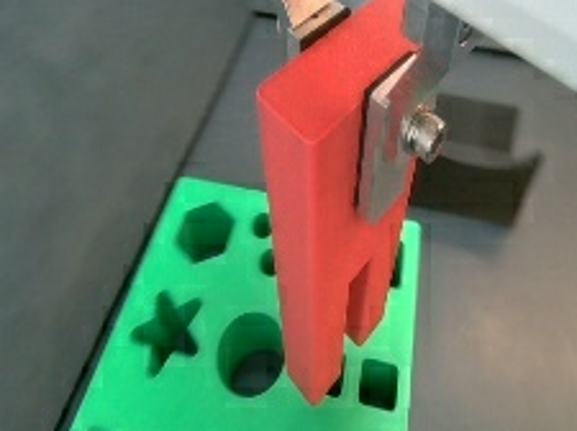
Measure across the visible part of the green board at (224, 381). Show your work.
Physical span ≈ 22.7 cm
Edges: (102, 356), (406, 419)
Span in pixels = sqrt((406 - 102)^2 + (419 - 356)^2) = 310 px
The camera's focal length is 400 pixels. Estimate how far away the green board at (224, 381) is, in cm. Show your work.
Depth = focal length * physical span / span in pixels = 400 * 22.7 / 310 = 29.3 cm
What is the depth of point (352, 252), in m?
0.16
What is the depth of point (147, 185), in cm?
42.5
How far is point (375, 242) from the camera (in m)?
0.17
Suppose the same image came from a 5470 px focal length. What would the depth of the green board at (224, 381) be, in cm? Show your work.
Depth = focal length * physical span / span in pixels = 5470 * 22.7 / 310 = 400.5 cm
